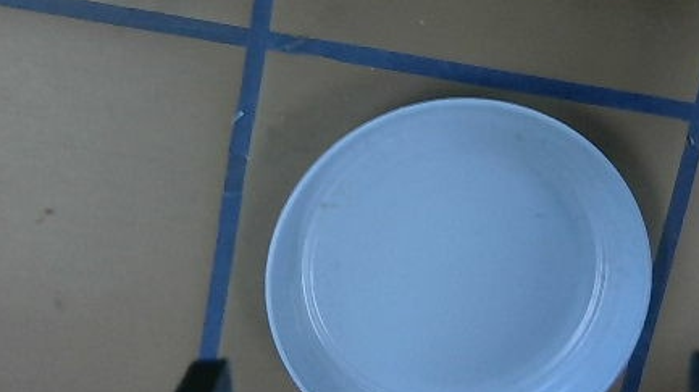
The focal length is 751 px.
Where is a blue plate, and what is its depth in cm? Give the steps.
Location: (457, 277)
Edges: (265, 280), (651, 280)
Span in the image = 651 - 265 = 386 px
Real span ≈ 20.3 cm
Depth = focal length · real span / span in the image = 751 · 20.3 / 386 = 39.5 cm
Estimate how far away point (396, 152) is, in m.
0.396
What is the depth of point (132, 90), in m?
0.390
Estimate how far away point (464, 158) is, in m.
0.400
